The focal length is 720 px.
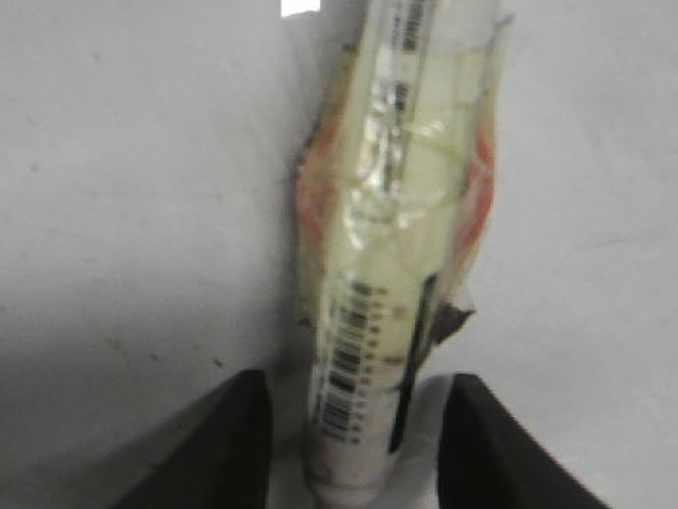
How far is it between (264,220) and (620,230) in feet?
0.198

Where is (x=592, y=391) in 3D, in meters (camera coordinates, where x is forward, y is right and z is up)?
(0.135, 0.047, -0.026)

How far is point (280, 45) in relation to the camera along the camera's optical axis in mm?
100

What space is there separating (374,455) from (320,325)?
0.021 meters

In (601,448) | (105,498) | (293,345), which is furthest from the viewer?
(601,448)

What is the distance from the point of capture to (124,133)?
0.335ft

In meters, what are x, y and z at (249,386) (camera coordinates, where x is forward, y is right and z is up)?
(0.112, -0.014, -0.020)

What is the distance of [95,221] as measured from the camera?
107mm

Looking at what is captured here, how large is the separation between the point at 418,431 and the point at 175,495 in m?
0.059

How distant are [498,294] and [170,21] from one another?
0.068 meters

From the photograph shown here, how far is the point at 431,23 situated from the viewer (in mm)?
78

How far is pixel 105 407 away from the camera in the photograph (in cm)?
12.0

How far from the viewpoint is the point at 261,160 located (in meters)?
0.107

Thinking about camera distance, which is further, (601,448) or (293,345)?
(601,448)

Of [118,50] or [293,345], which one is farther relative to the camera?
[293,345]

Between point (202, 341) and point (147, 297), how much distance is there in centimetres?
1.2

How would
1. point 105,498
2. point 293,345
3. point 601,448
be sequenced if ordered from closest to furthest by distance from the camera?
point 105,498
point 293,345
point 601,448

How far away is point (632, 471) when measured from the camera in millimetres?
145

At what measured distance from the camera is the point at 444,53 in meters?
0.079

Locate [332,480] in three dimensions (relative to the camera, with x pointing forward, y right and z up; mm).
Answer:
(103, -1, -32)

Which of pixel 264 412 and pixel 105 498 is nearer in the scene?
pixel 105 498

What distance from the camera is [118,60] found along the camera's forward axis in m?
0.098

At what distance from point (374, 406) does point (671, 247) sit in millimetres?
64
